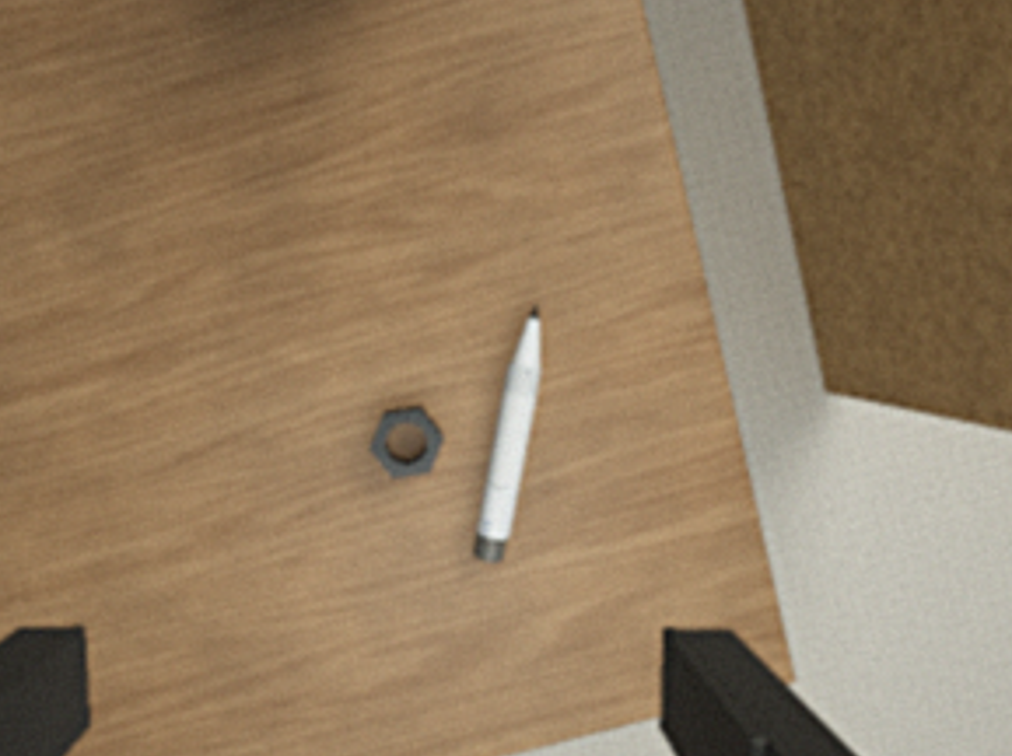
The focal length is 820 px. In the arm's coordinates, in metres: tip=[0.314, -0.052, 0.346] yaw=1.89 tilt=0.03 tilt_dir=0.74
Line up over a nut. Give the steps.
Nut: at (421, 460)
Where the gripper would land: (404, 434)
Error right in the image ≈ 0.008 m
Error up in the image ≈ -0.010 m
Image right, in the arm's axes = (cos(yaw), sin(yaw)) = (cos(1.89), sin(1.89)) = (-0.314, 0.949)
Image up, in the arm's axes = (-sin(yaw), cos(yaw)) = (-0.949, -0.314)
Move = error right * image right + error up * image up = 0.008 * (-0.314, 0.949) + (-0.010) * (-0.949, -0.314) = (0.007, 0.011) m
New position = tip + move = (0.314, -0.052) + (0.007, 0.011) = (0.321, -0.041) m
Length of the move = sqrt(0.007^2 + 0.011^2) = 0.013 m
Lined up before moving (within 0.02 m)? 0.013 < 0.02, so yes
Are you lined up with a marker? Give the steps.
Marker: at (509, 446)
Where the gripper would land: (404, 434)
Error right in the image ≈ 0.052 m
Error up in the image ≈ -0.003 m
Image right, in the arm's axes = (cos(yaw), sin(yaw)) = (cos(1.89), sin(1.89)) = (-0.314, 0.949)
Image up, in the arm's axes = (-sin(yaw), cos(yaw)) = (-0.949, -0.314)
Move = error right * image right + error up * image up = 0.052 * (-0.314, 0.949) + (-0.003) * (-0.949, -0.314) = (-0.013, 0.050) m
New position = tip + move = (0.314, -0.052) + (-0.013, 0.050) = (0.301, -0.002) m
Length of the move = sqrt((-0.013)^2 + 0.050^2) = 0.052 m
Lined up (within 0.02 m)? 0.052 >= 0.02, so no
